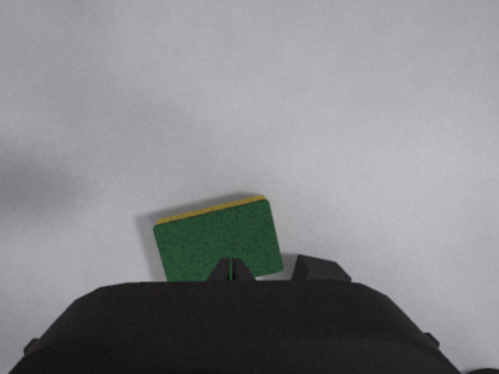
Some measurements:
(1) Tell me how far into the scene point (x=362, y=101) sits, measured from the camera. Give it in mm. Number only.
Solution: 301
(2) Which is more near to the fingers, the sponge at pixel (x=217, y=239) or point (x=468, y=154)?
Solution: sponge at pixel (x=217, y=239)
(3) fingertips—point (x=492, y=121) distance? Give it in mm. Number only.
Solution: 300
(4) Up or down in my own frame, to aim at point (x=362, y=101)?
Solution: up
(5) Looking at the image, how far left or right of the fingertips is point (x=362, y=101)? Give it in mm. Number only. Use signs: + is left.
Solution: -119
